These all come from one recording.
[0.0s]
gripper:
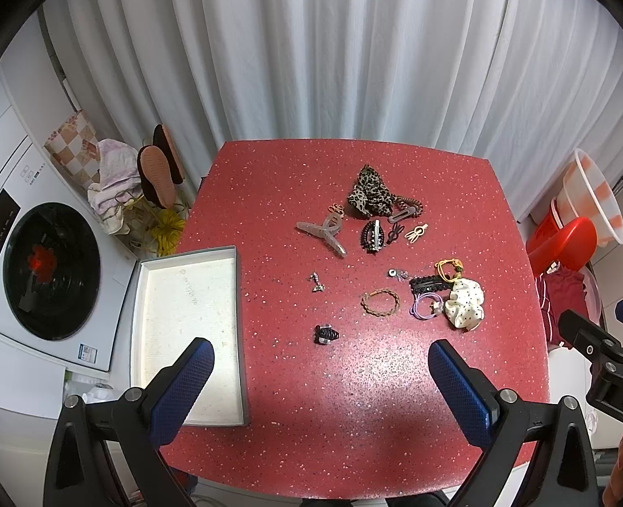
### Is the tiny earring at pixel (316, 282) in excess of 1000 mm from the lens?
no

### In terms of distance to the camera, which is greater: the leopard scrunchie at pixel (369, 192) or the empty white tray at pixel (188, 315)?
the leopard scrunchie

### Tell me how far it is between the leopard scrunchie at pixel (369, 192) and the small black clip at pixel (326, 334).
271 mm

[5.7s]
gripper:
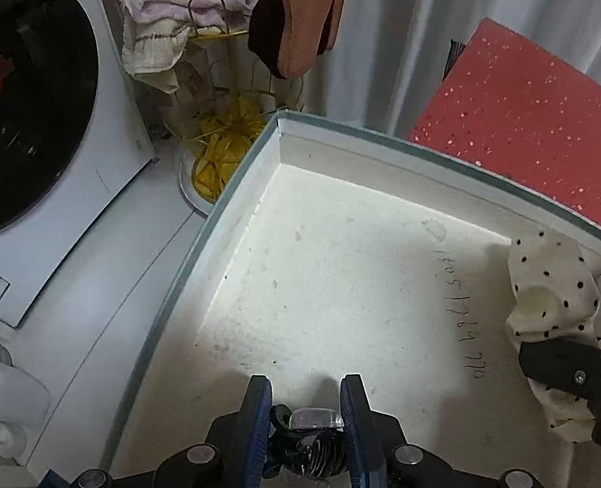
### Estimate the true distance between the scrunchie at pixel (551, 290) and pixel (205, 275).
133 mm

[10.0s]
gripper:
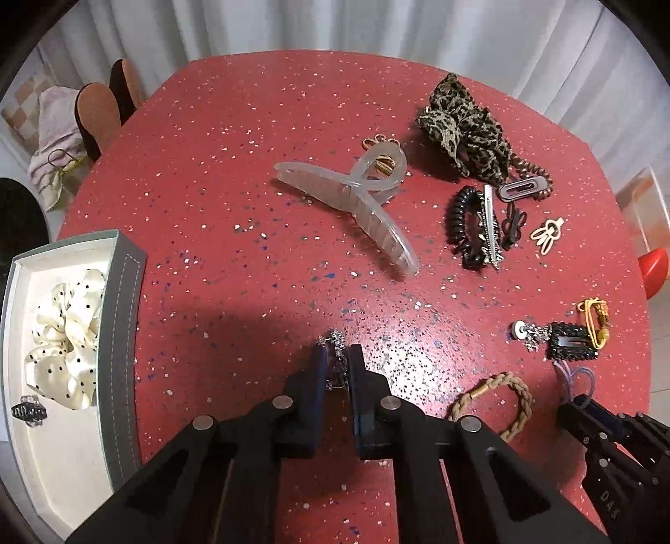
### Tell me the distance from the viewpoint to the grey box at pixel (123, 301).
114 mm

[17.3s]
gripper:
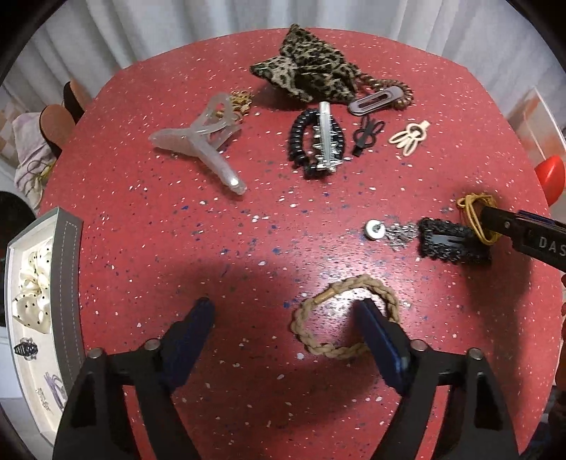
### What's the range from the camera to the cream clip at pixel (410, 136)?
148 mm

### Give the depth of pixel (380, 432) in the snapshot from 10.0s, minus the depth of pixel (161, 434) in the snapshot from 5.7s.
-48 mm

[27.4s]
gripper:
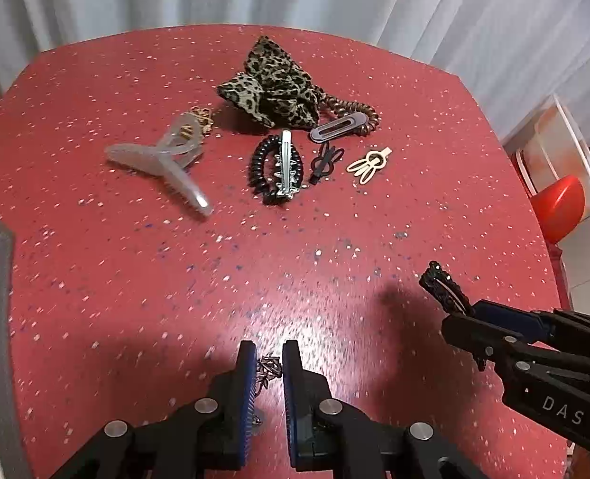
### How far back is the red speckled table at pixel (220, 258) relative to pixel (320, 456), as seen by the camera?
130 mm

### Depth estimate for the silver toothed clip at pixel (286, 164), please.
213 mm

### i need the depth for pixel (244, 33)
337 mm

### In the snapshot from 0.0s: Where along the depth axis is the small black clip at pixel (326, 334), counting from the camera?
354 mm

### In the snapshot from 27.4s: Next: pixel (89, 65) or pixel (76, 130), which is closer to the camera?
pixel (76, 130)

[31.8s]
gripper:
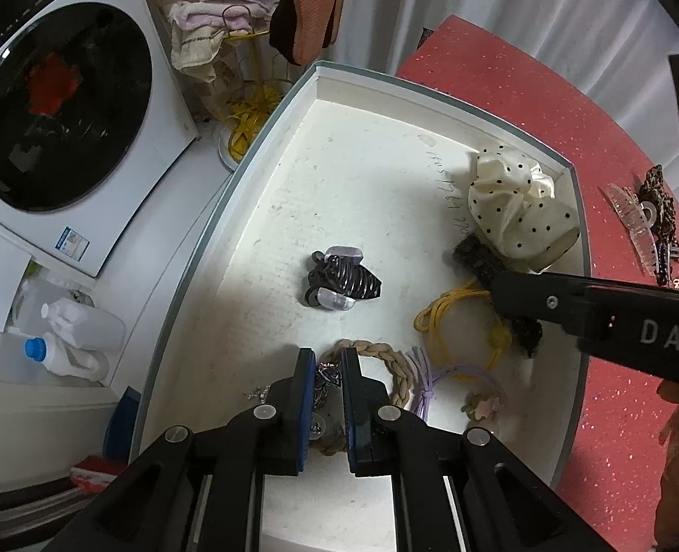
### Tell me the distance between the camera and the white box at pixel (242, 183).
133 mm

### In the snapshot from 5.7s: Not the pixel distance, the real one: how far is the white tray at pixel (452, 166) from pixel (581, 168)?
162 mm

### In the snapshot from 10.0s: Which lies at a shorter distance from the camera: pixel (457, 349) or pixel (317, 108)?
pixel (457, 349)

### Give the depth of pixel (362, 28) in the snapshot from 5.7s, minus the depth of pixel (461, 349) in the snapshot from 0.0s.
324 mm

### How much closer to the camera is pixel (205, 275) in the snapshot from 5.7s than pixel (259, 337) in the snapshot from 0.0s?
237 mm

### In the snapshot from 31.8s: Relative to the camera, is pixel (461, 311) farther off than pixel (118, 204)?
no

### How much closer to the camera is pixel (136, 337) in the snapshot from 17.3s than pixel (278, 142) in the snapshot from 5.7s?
64 mm

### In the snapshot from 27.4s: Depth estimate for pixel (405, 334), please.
195 mm

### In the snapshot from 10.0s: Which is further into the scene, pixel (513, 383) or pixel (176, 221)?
pixel (176, 221)

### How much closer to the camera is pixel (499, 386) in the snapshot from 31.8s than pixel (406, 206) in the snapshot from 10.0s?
30 mm

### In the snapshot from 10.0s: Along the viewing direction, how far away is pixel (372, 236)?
145 mm

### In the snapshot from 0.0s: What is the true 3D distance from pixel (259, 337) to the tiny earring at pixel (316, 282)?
128 mm

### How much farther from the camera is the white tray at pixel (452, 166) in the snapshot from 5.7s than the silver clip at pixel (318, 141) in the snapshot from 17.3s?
24 mm

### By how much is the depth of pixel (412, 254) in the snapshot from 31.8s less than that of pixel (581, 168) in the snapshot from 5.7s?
66 mm

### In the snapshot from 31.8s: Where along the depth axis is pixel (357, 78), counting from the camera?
165 mm

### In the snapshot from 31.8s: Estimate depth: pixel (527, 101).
232 mm

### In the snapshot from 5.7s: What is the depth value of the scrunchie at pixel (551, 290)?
107 mm

